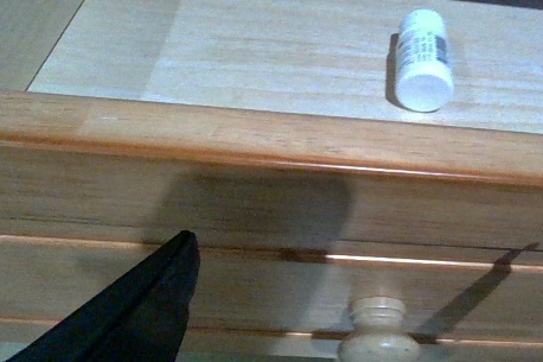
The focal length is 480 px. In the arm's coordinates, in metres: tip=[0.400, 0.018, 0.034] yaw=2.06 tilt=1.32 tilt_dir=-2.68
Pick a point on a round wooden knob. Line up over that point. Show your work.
Round wooden knob: at (379, 334)
Going straight down, the gripper lands at: (352, 354)
Offset right in the picture ~ 0.008 m
Offset up in the picture ~ 0.005 m
Picture right, in the arm's axes = (cos(yaw), sin(yaw)) = (cos(2.06), sin(2.06)) = (-0.470, 0.883)
Picture up, in the arm's axes = (-sin(yaw), cos(yaw)) = (-0.883, -0.470)
Move = offset right * picture right + offset up * picture up = 0.008 * (-0.470, 0.883) + 0.005 * (-0.883, -0.470) = (-0.008, 0.005) m
Goal = tip + move = (0.400, 0.018) + (-0.008, 0.005) = (0.392, 0.023) m
Distance to move = sqrt((-0.008)**2 + 0.005**2) = 0.009 m
Lined up to begin with (within 0.02 m)? 0.009 < 0.02, so yes
